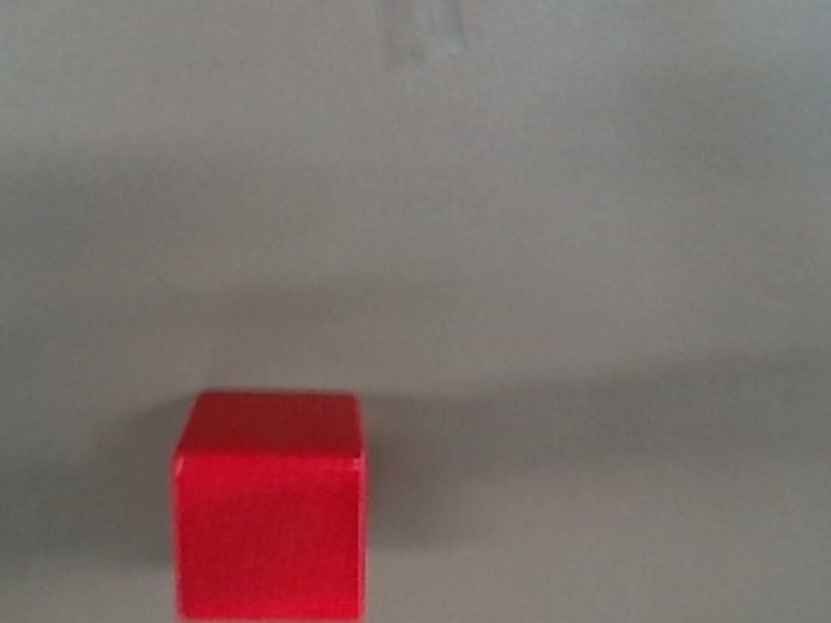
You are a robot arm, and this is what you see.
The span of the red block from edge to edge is 48 millimeters.
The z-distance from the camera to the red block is 236 millimeters.
